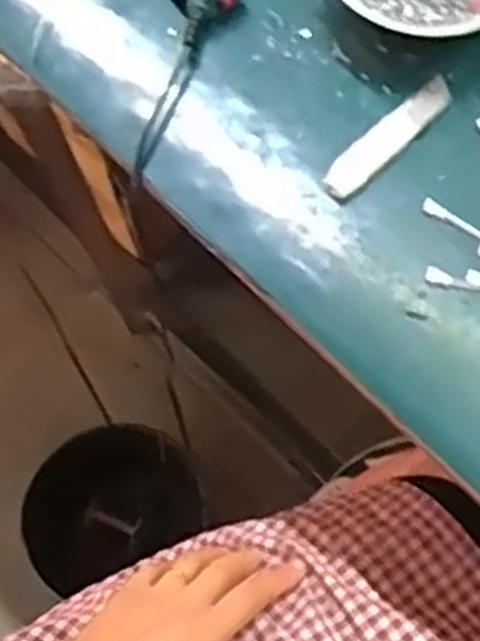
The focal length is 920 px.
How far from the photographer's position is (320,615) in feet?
1.841

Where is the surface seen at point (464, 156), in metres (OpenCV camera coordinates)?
(0.135, -0.098, 0.539)

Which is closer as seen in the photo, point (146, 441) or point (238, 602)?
point (238, 602)

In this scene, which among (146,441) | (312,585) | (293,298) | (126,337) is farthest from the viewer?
(126,337)

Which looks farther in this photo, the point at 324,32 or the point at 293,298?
the point at 324,32

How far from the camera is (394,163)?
21.33 inches

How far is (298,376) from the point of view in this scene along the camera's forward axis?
1.379m

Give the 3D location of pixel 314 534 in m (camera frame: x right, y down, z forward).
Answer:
(0.049, 0.140, 0.603)

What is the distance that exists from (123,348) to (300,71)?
28.70 inches

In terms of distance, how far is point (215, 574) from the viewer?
0.583 meters

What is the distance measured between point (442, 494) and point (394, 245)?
0.187m

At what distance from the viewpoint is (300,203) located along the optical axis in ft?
1.751

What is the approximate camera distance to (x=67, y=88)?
586mm

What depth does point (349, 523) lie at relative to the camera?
0.604m

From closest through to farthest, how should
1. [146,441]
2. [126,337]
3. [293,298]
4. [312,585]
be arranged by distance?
1. [293,298]
2. [312,585]
3. [146,441]
4. [126,337]

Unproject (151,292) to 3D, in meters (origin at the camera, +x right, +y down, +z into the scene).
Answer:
(-0.121, -0.038, 1.268)

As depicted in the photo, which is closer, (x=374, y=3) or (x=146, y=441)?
(x=374, y=3)

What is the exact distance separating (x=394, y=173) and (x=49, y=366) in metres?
0.792

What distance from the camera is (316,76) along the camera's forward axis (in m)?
0.570

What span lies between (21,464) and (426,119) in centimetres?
85.0

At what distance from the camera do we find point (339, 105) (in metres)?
0.561

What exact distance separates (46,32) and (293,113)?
6.52 inches

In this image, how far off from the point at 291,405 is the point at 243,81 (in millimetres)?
868
